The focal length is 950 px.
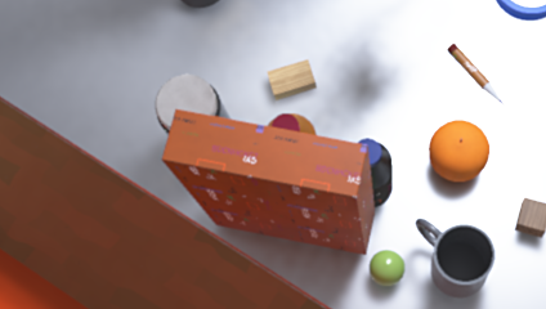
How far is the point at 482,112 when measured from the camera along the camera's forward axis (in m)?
1.172

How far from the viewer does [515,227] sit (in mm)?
1108

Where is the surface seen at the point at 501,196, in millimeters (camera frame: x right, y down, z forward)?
(277, 51, 1138)

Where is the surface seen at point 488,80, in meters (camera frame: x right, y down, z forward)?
(0.268, -0.092, 1.170)

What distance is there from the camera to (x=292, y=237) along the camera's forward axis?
113.5 centimetres

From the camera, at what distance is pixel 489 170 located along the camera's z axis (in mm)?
1150

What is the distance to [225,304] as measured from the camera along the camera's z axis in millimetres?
1908

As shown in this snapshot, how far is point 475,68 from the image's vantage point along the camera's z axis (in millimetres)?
1175

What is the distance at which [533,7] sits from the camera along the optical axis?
3.868 ft

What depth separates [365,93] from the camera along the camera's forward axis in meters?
1.199

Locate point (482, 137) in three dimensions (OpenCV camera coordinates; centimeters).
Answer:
(24.5, -2.0, 110.2)

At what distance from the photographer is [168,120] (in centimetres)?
106.9
